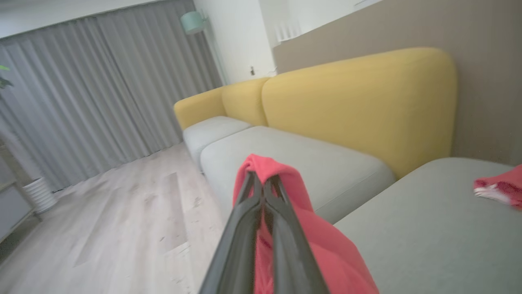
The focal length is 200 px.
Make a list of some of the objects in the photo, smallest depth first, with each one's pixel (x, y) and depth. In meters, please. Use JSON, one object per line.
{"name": "yellow and gray sofa", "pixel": [368, 138], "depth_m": 0.818}
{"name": "teal floor lamp", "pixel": [192, 22], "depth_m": 2.781}
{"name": "gray curtain", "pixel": [89, 97], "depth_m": 2.782}

